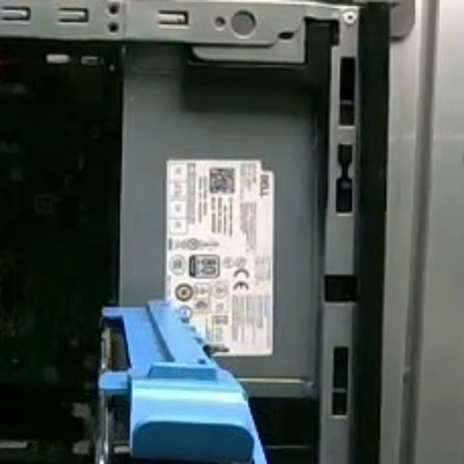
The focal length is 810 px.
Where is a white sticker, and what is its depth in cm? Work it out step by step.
Position in the image: (216, 200)
Edges: (219, 161), (219, 346)
Apparent size = 346 - 161 = 185 px
Real size: about 7.3 cm
Distance from the camera = focal length * real size / apparent size = 810 * 7.3 / 185 = 32.0 cm
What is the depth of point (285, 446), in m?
0.321
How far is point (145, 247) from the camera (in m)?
0.320
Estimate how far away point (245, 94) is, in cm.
31.8
